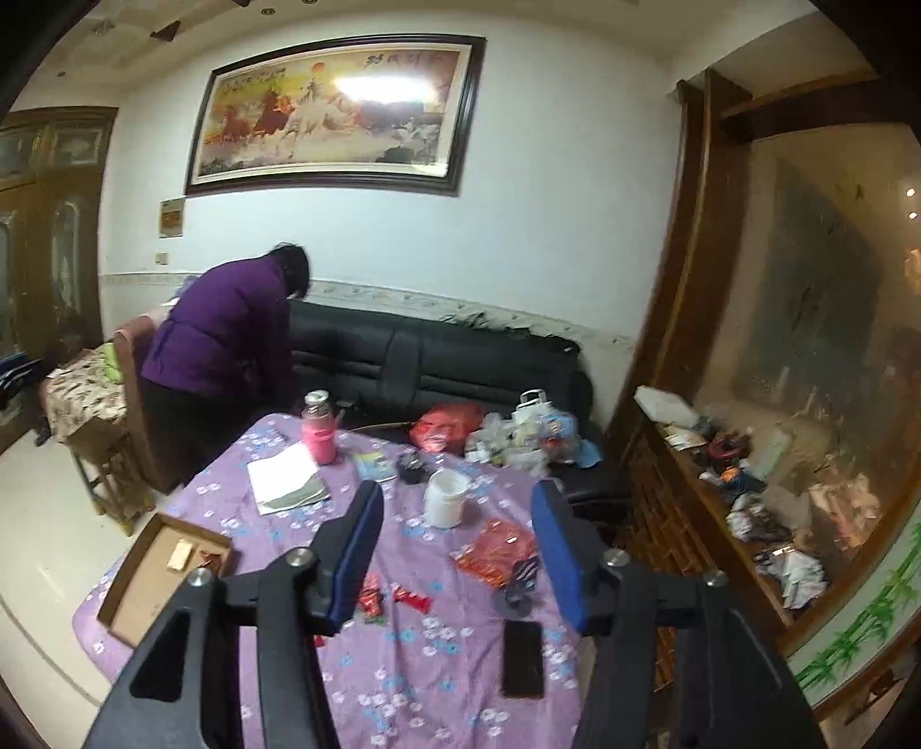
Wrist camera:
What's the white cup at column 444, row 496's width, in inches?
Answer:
Around 3.5 in, I'd say.
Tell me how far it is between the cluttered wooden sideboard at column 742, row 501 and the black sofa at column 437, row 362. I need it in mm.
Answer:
Roughly 1459 mm in a straight line.
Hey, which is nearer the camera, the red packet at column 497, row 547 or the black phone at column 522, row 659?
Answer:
It's the black phone.
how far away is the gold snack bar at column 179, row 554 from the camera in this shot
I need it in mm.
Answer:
The depth is 482 mm.
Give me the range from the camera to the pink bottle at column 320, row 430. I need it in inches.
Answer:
The depth is 31.7 in.
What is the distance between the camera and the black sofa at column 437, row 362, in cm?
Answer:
I'd say 176.3 cm.
